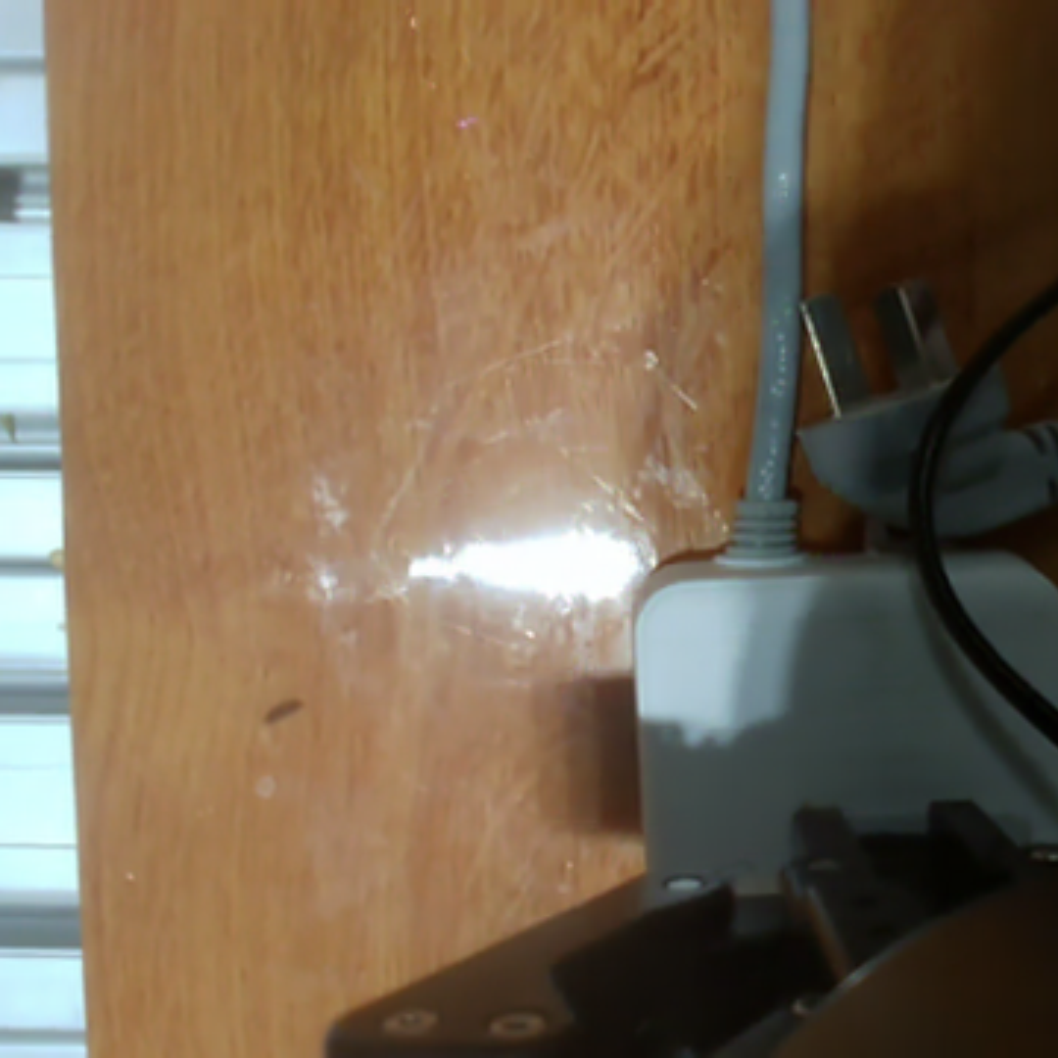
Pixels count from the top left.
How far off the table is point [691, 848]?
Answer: It's 3.2 centimetres up.
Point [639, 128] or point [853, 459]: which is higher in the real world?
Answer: Point [853, 459] is higher.
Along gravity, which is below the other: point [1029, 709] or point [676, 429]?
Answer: It's point [676, 429].
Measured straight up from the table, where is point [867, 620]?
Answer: Its height is 3.0 centimetres.
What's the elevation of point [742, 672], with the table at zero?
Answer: It's 3.0 centimetres up.
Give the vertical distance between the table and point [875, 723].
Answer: It's 3.1 centimetres up.
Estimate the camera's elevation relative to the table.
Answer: It's 24.1 centimetres up.
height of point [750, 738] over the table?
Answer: It's 3.1 centimetres up.
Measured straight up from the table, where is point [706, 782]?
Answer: It's 3.1 centimetres up.
